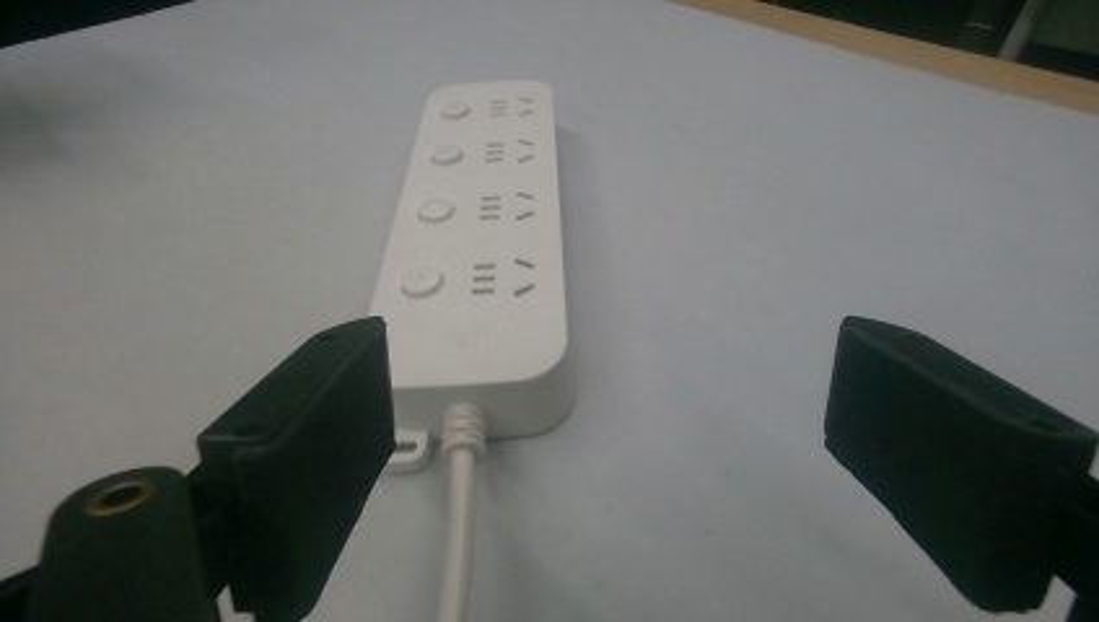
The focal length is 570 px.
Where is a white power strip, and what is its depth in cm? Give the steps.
Location: (470, 281)
Opposite edges: (381, 267), (560, 255)
Span in the image = √((560 − 381)² + (267 − 255)²) = 179 px
True span ≈ 6.5 cm
Distance from the camera = focal length × true span / span in the image = 570 × 6.5 / 179 = 20.7 cm
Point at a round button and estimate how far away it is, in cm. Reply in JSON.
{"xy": [421, 281], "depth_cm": 19.7}
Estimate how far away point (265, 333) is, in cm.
23.0
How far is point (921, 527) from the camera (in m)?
0.077
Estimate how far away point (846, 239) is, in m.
0.259
